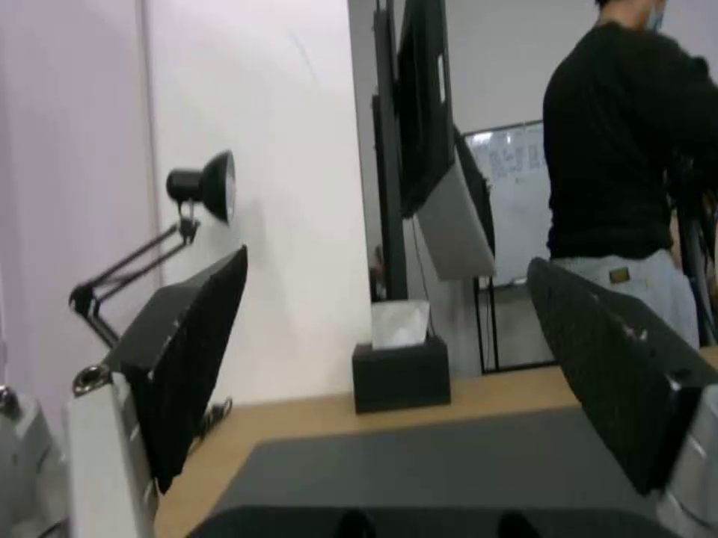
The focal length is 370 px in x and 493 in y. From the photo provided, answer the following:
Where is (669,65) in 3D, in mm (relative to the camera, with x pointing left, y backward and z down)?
(-891, -1026, -438)

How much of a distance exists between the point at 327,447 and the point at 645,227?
3.720ft

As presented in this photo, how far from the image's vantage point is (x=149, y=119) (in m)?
0.932

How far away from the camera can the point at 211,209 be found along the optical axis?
0.768 metres

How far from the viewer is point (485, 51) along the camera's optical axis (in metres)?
2.984

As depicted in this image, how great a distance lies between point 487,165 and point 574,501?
8.529 ft

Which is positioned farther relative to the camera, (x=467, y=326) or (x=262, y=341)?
(x=467, y=326)

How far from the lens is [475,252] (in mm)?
1997

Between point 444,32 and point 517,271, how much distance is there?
87.54 inches

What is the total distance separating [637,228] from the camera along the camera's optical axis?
1138mm

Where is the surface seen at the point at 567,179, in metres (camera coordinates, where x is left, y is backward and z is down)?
(-0.733, -1.260, -0.237)

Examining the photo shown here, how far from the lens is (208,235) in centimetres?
94.4

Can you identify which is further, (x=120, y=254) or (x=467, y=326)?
(x=467, y=326)

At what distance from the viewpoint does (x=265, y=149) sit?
0.934m

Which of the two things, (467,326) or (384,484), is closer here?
(384,484)

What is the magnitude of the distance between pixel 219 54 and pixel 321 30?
27.0cm

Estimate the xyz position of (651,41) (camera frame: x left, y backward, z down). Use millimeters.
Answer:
(-858, -1050, -500)

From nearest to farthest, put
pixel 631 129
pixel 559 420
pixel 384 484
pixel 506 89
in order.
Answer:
pixel 384 484 < pixel 559 420 < pixel 631 129 < pixel 506 89

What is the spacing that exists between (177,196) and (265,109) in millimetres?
288

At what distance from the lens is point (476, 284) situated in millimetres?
2902

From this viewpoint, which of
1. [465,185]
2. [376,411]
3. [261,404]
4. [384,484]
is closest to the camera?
[384,484]

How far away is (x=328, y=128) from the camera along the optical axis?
36.38 inches

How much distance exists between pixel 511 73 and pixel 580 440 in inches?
116.52
